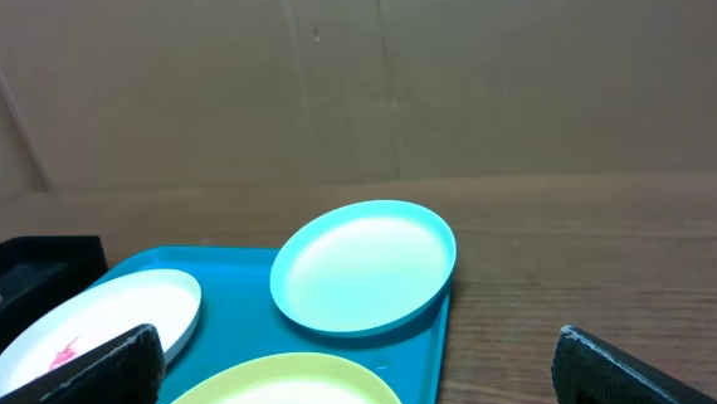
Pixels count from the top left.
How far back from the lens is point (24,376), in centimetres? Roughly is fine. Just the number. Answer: 36
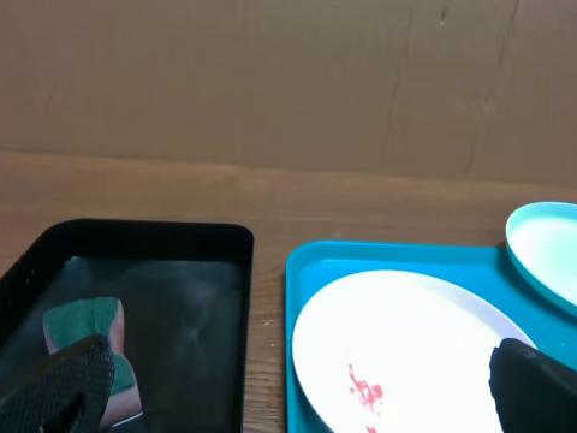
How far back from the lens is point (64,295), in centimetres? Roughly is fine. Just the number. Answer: 34
